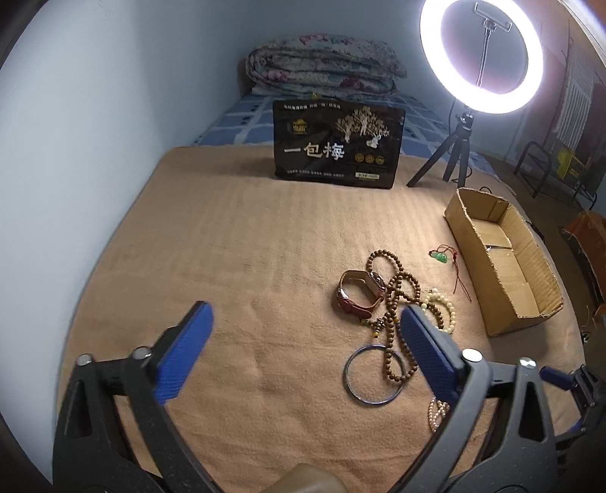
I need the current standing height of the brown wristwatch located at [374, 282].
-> 1.9 centimeters
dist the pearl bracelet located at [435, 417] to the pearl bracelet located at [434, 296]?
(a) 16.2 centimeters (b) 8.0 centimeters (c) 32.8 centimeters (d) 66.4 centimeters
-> a
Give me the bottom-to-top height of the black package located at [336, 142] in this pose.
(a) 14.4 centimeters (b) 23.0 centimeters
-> a
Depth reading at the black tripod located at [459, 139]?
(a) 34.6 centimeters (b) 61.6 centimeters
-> a
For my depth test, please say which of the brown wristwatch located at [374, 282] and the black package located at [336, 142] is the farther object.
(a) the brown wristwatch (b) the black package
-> b
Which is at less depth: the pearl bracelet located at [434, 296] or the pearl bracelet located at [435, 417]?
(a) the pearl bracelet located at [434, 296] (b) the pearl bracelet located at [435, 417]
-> b
